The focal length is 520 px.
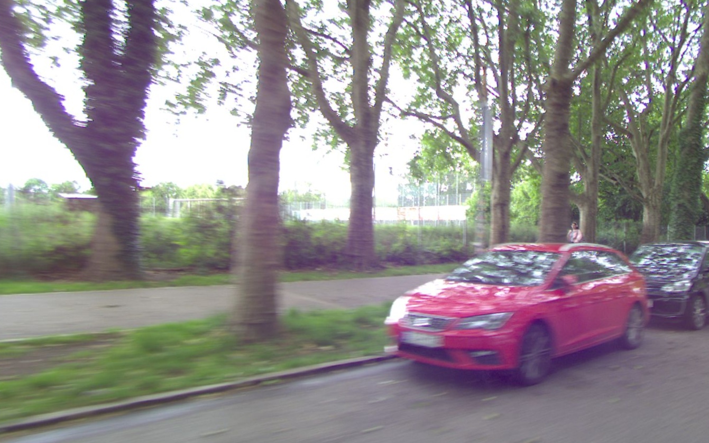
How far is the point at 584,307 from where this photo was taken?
19.6 feet

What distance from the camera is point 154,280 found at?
41.3 feet

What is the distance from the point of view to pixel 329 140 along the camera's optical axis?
24280 millimetres

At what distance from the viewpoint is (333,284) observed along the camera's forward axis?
13252mm

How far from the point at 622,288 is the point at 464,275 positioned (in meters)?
2.11

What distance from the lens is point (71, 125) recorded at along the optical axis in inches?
466

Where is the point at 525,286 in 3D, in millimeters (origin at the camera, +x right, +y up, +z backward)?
(1894, -688, -5688)

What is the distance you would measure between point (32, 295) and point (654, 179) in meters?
31.2

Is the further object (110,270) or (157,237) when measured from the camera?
(157,237)

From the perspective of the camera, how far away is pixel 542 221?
11.5 metres

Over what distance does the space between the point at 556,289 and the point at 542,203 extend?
6159 mm

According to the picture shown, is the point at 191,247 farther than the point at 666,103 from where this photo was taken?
No

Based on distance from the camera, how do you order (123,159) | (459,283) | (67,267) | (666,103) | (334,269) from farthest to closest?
1. (666,103)
2. (334,269)
3. (67,267)
4. (123,159)
5. (459,283)

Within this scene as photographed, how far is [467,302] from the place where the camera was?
5448mm

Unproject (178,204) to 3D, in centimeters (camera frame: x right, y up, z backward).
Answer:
(-474, 43, -1455)

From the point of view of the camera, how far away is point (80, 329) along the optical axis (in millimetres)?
7212

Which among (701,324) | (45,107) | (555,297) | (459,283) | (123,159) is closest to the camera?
(555,297)

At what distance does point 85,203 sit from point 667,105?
3073 cm

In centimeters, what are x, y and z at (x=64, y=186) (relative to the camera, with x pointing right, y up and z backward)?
(-692, 79, -1304)

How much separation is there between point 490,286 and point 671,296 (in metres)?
4.67

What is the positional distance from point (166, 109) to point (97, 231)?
21.8 ft

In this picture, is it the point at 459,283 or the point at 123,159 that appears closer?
the point at 459,283

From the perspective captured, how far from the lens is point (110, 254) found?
12463 mm
